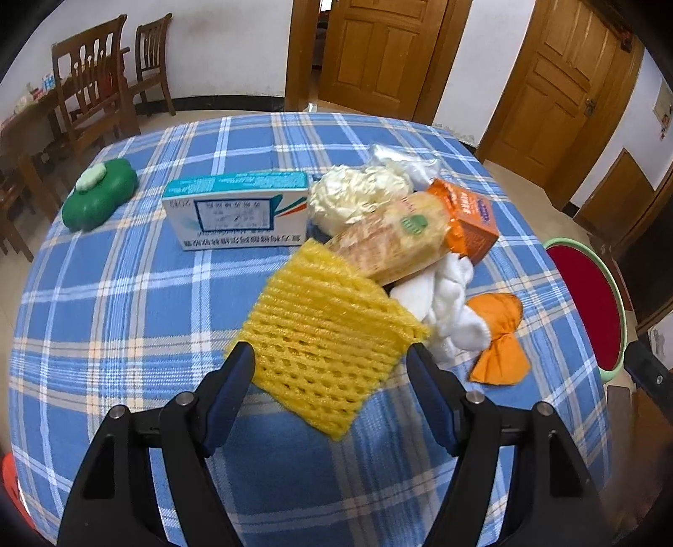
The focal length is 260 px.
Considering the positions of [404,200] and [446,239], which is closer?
[446,239]

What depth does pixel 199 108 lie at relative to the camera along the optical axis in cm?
150.4

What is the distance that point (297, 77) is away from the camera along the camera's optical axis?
1.290m

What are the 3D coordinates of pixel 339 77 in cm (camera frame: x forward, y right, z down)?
(151.1, 4.5, -150.7)

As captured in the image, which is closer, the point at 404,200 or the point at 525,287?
the point at 404,200

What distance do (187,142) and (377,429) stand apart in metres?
0.337

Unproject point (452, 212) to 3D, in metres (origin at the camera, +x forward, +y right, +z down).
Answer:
(0.111, 0.057, -0.031)

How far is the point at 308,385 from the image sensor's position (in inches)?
4.40

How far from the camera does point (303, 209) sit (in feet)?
0.480

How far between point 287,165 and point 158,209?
0.413 feet

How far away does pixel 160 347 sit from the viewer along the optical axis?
12.3 cm

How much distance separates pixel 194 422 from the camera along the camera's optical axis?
63 mm

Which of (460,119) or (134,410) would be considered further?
(460,119)

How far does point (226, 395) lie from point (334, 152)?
24.8cm

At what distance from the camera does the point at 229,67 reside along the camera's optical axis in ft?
4.044

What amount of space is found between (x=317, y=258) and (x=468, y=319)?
0.259 ft

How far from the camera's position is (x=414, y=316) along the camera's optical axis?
118 millimetres

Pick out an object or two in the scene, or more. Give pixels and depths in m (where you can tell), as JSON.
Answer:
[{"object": "yellow foam net", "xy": [323, 336]}, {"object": "blurred snack wrapper", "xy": [395, 235], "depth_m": 0.118}, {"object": "orange carton", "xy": [472, 219], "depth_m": 0.149}, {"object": "orange rag", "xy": [497, 333], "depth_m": 0.134}]
